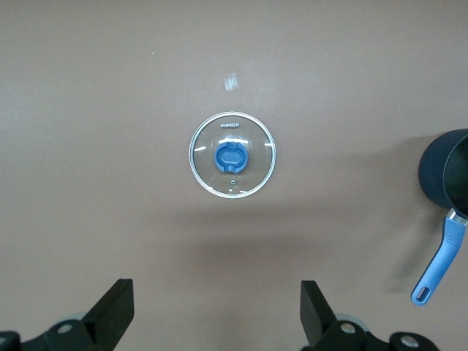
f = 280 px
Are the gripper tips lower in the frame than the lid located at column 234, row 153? yes
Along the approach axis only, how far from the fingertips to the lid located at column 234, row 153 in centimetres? 37.2
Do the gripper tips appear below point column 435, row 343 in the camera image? no
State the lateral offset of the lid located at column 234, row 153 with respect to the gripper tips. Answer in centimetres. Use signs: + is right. 0.6
